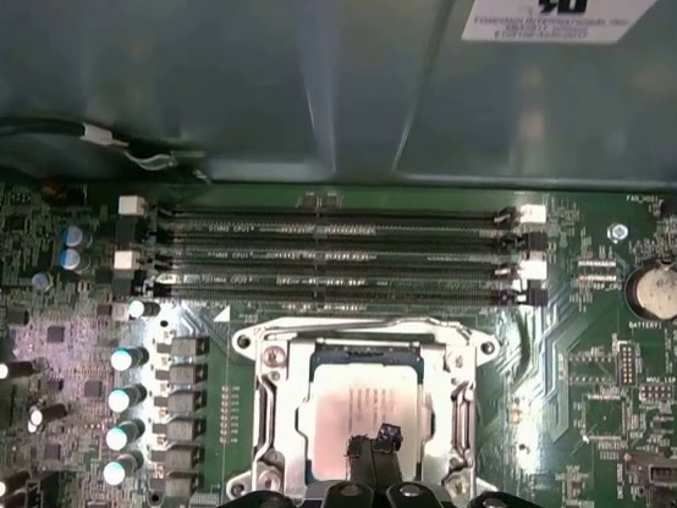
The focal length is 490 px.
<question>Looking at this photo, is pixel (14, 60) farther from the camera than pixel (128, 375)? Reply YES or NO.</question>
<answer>NO</answer>
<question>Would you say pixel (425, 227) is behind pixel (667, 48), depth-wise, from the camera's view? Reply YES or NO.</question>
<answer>YES</answer>
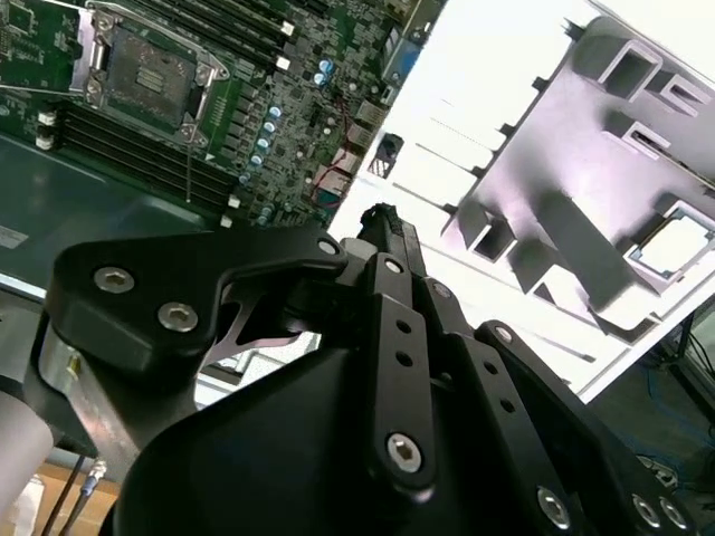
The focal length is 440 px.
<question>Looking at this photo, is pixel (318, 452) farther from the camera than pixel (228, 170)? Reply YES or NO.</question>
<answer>NO</answer>
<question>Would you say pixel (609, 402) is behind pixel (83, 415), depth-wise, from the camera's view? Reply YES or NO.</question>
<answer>YES</answer>
